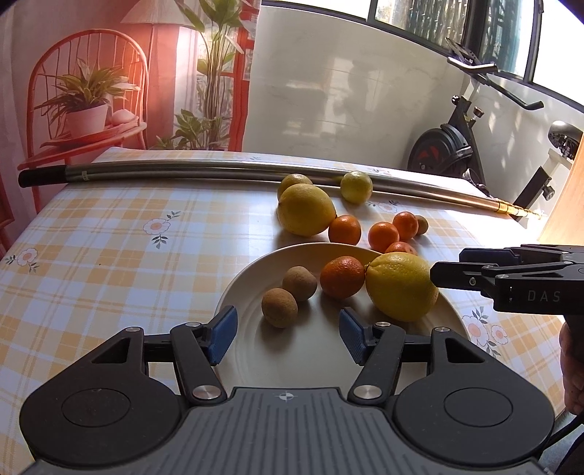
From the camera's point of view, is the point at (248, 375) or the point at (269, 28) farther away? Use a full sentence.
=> Between the point at (269, 28) and the point at (248, 375), the object deeper in the scene is the point at (269, 28).
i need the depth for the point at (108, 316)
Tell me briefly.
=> The point at (108, 316) is at a depth of 17.9 cm.
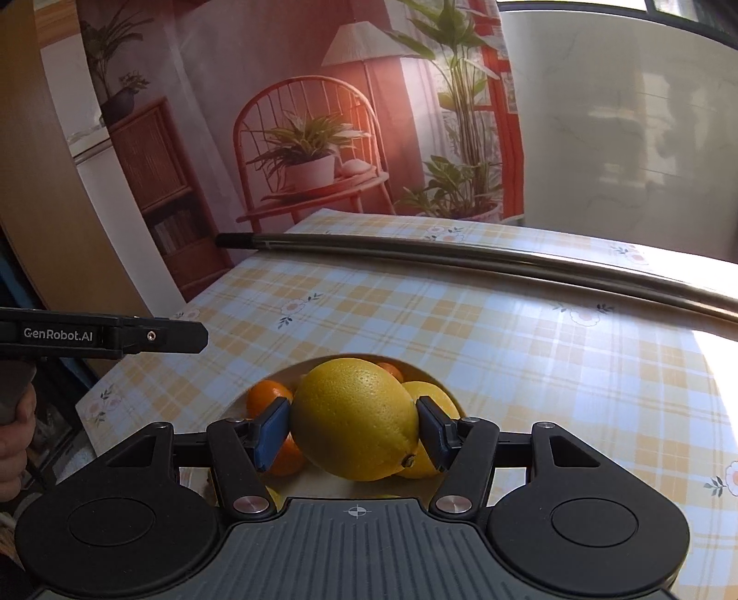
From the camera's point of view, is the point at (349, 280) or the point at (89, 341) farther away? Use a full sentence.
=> Between the point at (89, 341) and the point at (349, 280), the object deeper in the scene is the point at (349, 280).
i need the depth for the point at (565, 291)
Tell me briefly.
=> The point at (565, 291) is at a depth of 32.0 cm.
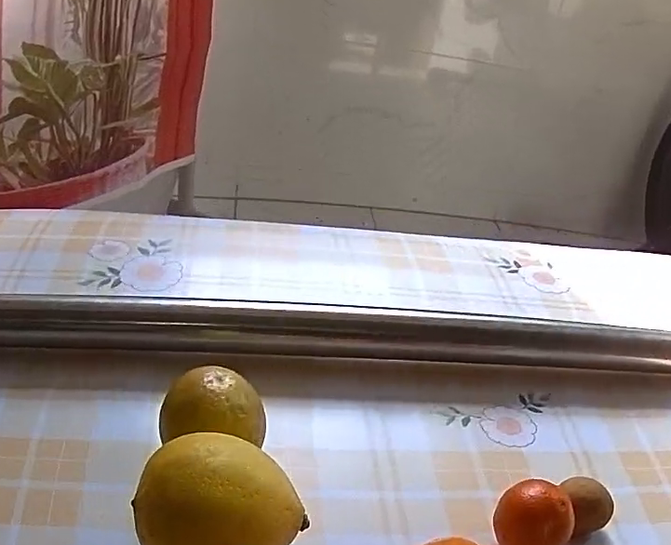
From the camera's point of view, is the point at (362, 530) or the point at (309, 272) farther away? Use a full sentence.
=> Between the point at (309, 272) and the point at (362, 530), the object deeper in the scene is the point at (309, 272).
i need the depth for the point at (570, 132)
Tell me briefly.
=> The point at (570, 132) is at a depth of 150.5 cm.
